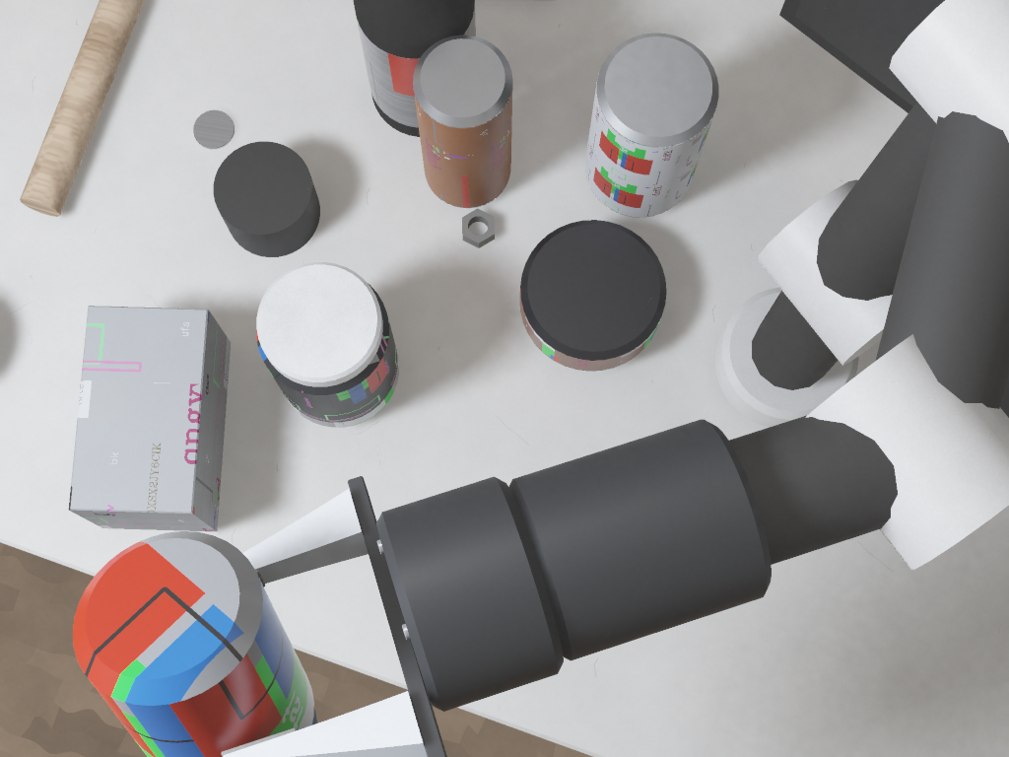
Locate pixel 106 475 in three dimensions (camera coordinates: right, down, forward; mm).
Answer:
(-213, 52, 822)

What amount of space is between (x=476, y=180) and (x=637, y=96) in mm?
115

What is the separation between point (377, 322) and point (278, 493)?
14.8cm

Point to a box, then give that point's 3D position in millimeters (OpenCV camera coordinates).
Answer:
(151, 419), at (-191, 22, 829)

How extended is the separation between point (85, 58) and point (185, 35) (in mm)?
66

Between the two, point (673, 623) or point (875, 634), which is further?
point (875, 634)

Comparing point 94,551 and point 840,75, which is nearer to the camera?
point 94,551

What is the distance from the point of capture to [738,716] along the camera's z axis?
34.12 inches

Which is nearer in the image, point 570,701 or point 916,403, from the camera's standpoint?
point 916,403

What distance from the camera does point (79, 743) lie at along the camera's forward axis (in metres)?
1.735

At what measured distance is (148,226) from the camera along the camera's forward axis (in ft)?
3.058

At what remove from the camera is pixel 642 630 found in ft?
1.715

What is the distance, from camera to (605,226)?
89.6 cm

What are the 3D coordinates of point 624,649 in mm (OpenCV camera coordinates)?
(68, 154, 875)

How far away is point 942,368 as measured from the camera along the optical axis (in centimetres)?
52.7

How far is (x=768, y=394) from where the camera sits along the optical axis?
0.873 m

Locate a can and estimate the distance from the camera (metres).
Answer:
(464, 119), 0.806 metres

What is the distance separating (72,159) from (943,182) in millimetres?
568

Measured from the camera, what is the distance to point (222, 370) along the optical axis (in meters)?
0.890
